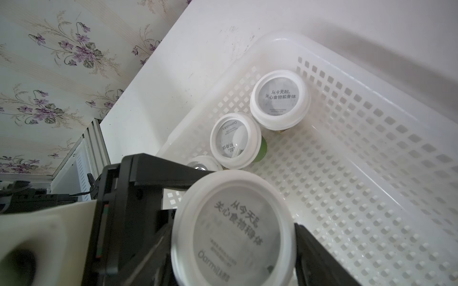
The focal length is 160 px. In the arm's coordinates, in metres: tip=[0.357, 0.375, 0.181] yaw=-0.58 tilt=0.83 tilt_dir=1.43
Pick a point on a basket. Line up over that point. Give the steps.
Basket: at (372, 173)
Where the gripper would land: (230, 233)
Gap right in the picture ≈ 0.120 m
Gap up in the picture ≈ 0.043 m
Picture right, in the arm's axes = (cos(yaw), sin(yaw)) = (cos(-0.58), sin(-0.58)) = (0.836, -0.548)
Picture up, in the arm's axes = (-sin(yaw), cos(yaw)) = (0.548, 0.836)
Move = gap right × picture right + gap up × picture up = 0.120 × (0.836, -0.548) + 0.043 × (0.548, 0.836) = (0.124, -0.030) m
New position = tip + move = (0.357, 0.375) + (0.124, -0.030) = (0.481, 0.345) m
Distance to move = √(0.124² + (-0.030)²) = 0.128 m
Lined up already (within 0.02 m)? 0.128 ≥ 0.02, so no
